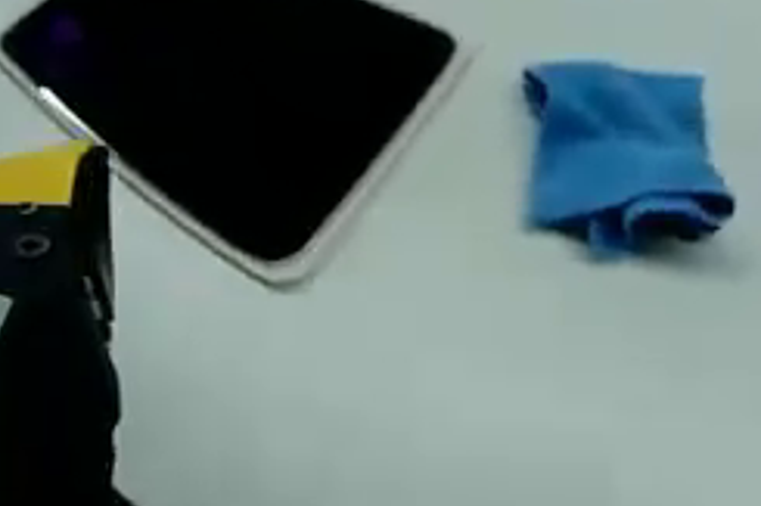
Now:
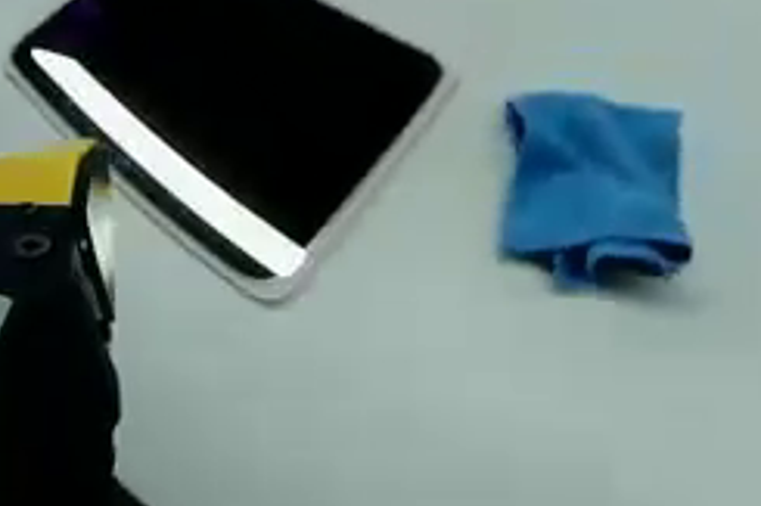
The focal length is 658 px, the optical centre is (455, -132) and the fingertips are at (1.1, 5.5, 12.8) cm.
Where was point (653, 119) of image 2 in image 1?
[676, 84]
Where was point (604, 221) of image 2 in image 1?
[640, 181]
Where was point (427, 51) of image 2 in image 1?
[437, 26]
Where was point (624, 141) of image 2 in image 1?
[651, 104]
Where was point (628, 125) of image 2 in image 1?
[653, 90]
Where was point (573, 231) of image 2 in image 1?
[606, 193]
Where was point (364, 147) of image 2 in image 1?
[377, 124]
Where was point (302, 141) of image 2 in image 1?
[310, 122]
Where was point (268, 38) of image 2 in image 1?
[270, 20]
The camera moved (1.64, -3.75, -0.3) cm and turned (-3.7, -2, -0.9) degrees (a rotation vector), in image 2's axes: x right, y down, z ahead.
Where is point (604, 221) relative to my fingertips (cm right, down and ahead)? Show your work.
Same point in image 1: (640, 181)
Lens distortion: too large to triangulate
Estimated depth ≈ 24.4 cm
Right of the camera ≈ 6.3 cm
Down from the camera ≈ 14.9 cm
From the fingertips = (right, down, depth) - fingertips = (6.3, 14.9, 24.4) - (1.1, 5.5, 12.8) = (5.2, 9.4, 11.6) cm
Between the fingers? no
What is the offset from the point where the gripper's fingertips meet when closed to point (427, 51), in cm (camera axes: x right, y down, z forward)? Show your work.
Same point in image 1: (437, 26)
Lens distortion: small
With the camera's turn undone = (437, 26) rotated by (3.7, 2, 0.9) degrees = (458, -18)
Disparity in y = -18 - 51 = -69 px
Pixels from centre = -18 - (-132) = 114 px
Depth = (focal length × move down - pixels from centre × move ahead) / disparity = (658 × (-3.75) - 114 × (-0.3)) / (-69) = (-2467.5 - (-34.2)) / (-69) = -2433.3 / (-69) = 35.3 cm
Right of the camera ≈ -1.5 cm
Down from the camera ≈ 10.1 cm
From the fingertips = (right, down, depth) - fingertips = (-1.5, 10.1, 35.3) - (1.1, 5.5, 12.8) = (-2.6, 4.6, 22.5) cm
Between the fingers? no
